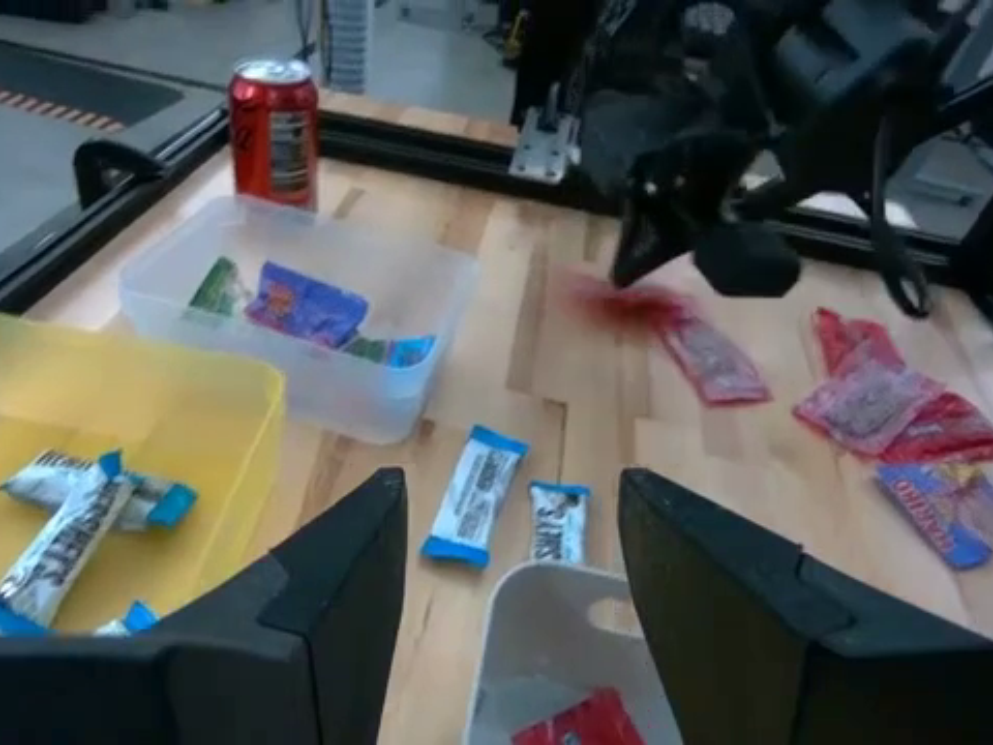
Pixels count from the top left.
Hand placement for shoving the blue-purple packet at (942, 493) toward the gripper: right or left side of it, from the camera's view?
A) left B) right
B
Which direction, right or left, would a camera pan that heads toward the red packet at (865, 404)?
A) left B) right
B
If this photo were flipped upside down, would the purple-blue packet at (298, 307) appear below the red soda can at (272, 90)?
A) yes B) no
B
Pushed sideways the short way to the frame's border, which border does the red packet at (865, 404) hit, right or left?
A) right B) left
A
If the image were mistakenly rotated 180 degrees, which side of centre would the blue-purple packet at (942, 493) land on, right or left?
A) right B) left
B
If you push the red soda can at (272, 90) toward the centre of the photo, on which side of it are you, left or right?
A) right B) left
B
